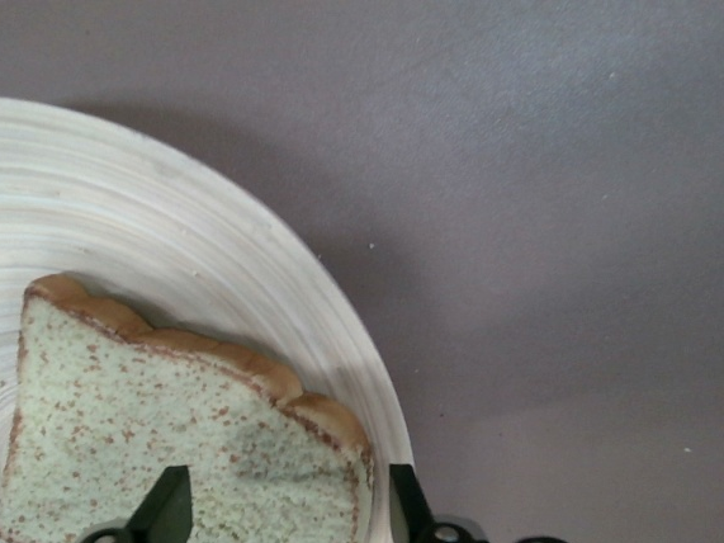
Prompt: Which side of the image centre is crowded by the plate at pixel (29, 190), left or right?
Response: left

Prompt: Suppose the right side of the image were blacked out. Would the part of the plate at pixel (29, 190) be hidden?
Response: no

